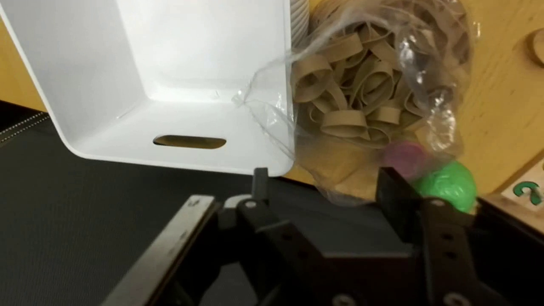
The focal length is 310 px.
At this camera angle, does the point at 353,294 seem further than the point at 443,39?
No

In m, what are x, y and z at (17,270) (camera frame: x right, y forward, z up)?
(-0.342, 0.420, -0.159)

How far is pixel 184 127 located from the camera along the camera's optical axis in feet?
1.420

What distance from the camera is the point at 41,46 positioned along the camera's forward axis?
34.1 cm

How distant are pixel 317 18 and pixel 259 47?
0.091 meters

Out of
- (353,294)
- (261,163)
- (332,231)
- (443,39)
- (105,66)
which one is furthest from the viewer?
(332,231)

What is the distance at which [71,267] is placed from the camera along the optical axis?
0.428m

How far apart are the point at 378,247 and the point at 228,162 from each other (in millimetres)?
307

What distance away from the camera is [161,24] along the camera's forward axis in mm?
435

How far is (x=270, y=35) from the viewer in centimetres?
40.3

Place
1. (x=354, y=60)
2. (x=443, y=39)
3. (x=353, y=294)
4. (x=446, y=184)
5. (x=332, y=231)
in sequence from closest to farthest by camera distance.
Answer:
(x=353, y=294) < (x=443, y=39) < (x=354, y=60) < (x=446, y=184) < (x=332, y=231)

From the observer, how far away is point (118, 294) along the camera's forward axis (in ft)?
0.255

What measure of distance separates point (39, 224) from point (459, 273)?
0.565 metres

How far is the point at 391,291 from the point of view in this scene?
0.268 feet

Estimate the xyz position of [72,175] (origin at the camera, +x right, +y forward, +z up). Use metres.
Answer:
(-0.346, 0.541, -0.039)

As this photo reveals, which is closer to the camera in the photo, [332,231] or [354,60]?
[354,60]

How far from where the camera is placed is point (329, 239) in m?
0.511

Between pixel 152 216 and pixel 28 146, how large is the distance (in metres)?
0.315

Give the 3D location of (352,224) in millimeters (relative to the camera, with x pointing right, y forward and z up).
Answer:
(133, 516, -118)

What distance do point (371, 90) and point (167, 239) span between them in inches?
8.68

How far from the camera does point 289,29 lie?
0.793ft

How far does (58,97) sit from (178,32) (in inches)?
6.78
